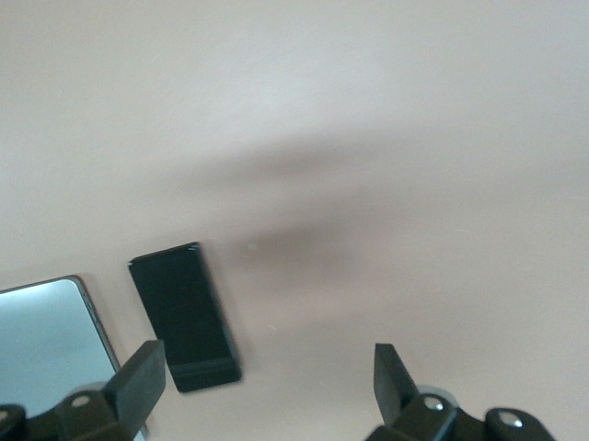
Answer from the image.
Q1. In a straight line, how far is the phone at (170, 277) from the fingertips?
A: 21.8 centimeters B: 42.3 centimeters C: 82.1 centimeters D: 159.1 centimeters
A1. A: 21.8 centimeters

